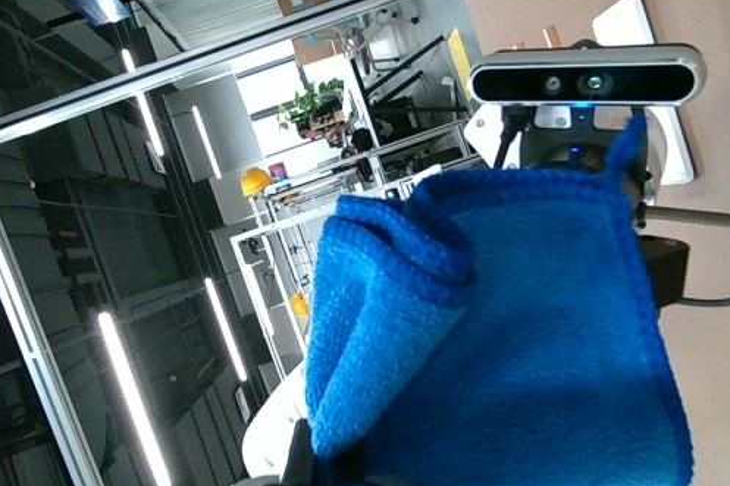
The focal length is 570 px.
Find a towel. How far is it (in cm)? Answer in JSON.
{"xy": [486, 344], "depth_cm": 15.8}
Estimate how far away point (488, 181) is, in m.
0.162
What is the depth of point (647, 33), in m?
0.667
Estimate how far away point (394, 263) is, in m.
0.129
